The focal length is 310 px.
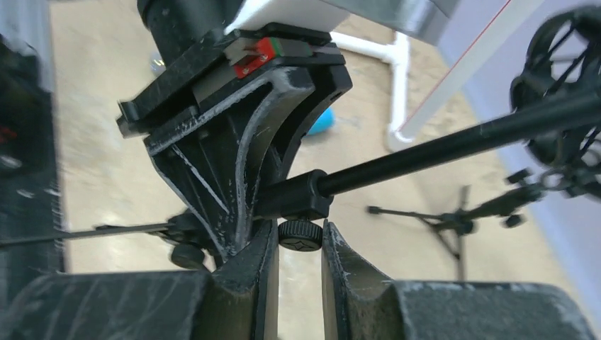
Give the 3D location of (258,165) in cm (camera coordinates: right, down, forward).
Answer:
(-2.3, -0.4, 15.1)

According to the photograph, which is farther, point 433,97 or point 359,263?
point 433,97

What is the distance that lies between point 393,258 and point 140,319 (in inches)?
18.49

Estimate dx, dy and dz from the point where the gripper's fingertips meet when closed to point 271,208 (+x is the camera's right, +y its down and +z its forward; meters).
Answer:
(-0.016, -0.009, 0.007)

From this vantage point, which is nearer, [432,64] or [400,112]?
[400,112]

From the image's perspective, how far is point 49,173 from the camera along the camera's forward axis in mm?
419

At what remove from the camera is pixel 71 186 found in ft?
1.38

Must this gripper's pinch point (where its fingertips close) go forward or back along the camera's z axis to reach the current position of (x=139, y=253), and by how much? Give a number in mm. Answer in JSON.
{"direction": "forward", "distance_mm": 256}

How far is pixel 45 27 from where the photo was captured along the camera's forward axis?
1.659ft

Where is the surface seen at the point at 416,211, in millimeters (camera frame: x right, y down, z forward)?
(178, 60, 498)

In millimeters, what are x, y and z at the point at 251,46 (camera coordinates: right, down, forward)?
(-20, -47, 112)

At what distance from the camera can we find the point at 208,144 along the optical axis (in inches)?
6.08

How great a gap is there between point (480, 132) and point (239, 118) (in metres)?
0.09

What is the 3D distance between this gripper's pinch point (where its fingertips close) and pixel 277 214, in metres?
0.01

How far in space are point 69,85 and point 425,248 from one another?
0.61m

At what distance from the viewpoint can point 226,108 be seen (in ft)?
0.41

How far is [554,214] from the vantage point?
1.750ft

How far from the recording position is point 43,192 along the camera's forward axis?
408 mm

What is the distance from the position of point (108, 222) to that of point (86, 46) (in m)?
0.31

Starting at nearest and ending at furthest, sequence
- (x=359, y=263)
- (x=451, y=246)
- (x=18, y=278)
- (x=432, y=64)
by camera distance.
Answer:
(x=359, y=263) < (x=18, y=278) < (x=451, y=246) < (x=432, y=64)

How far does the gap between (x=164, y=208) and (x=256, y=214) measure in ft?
1.04

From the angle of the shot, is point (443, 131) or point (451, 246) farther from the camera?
point (443, 131)

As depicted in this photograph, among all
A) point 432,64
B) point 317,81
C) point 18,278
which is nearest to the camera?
point 317,81

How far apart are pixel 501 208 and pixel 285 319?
367 mm

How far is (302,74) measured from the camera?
0.397 feet

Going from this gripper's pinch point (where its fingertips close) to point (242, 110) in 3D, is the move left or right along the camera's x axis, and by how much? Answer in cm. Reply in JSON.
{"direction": "left", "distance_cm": 2.5}

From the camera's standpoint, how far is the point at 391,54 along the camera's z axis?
1.906 ft
